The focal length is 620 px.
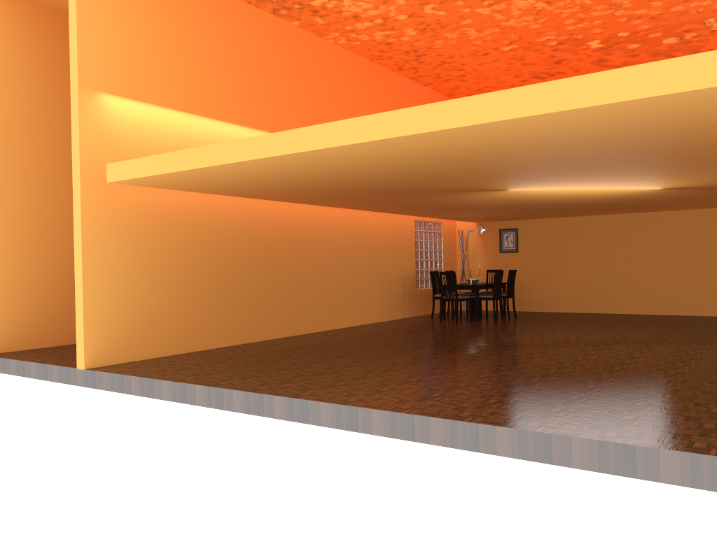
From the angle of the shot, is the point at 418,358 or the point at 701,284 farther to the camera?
the point at 701,284

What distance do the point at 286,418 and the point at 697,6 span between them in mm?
7564

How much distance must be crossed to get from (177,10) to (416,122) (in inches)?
168

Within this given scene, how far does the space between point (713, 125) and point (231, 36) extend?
18.2ft

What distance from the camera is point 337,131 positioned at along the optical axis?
4.10 m

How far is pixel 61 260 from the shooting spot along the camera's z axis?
7755mm

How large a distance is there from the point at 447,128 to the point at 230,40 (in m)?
4.70

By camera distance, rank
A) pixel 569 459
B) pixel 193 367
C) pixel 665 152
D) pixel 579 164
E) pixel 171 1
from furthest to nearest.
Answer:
pixel 171 1 > pixel 193 367 > pixel 579 164 > pixel 665 152 > pixel 569 459

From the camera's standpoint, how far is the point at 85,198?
586 cm

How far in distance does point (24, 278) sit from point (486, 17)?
6.70 meters

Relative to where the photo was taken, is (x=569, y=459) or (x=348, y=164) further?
(x=348, y=164)

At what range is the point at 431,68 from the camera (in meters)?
10.4

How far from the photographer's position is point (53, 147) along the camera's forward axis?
25.2ft

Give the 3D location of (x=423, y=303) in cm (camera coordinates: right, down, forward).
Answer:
(117, 63, 1123)

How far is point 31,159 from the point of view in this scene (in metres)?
7.47

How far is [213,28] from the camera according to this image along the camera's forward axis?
23.6 feet

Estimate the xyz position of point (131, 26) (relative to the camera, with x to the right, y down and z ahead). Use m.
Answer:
(-2.30, -2.46, 6.30)

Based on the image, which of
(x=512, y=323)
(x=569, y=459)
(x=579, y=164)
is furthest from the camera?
(x=512, y=323)

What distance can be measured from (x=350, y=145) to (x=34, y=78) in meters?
5.38

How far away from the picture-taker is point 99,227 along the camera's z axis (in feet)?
19.6

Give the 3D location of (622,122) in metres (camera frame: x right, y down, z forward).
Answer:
(1.51, -0.84, 3.56)

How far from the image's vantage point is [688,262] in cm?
1004
